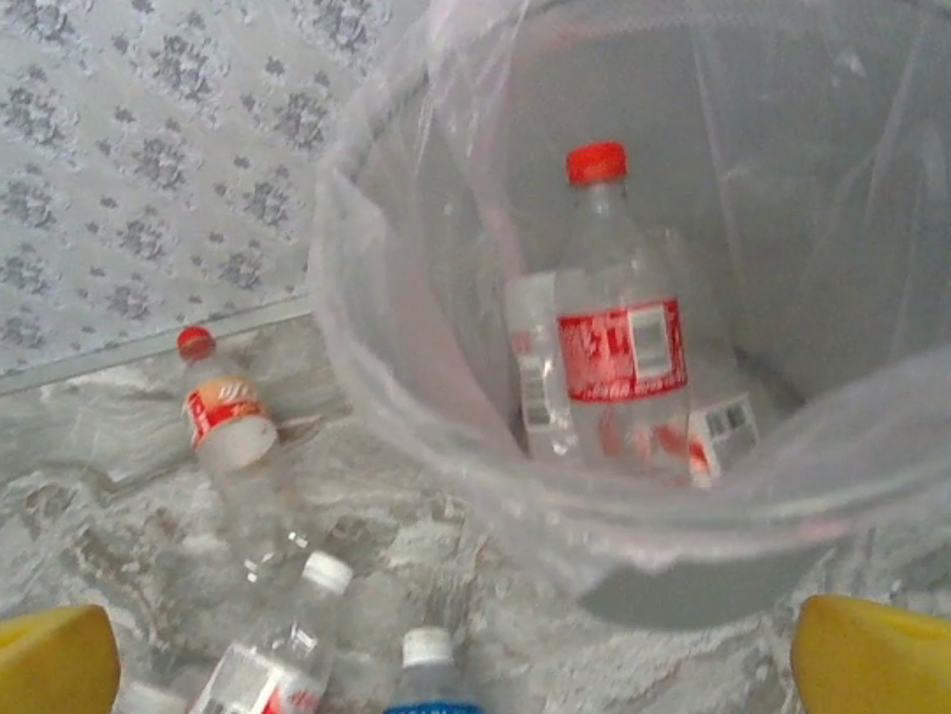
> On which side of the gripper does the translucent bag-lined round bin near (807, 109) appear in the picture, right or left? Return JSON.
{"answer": "right"}
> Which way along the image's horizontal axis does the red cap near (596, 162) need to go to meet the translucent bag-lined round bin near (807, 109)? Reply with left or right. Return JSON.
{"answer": "right"}
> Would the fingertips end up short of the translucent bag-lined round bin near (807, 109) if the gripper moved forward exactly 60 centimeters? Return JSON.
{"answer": false}
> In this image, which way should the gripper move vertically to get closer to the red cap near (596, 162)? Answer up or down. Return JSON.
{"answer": "up"}
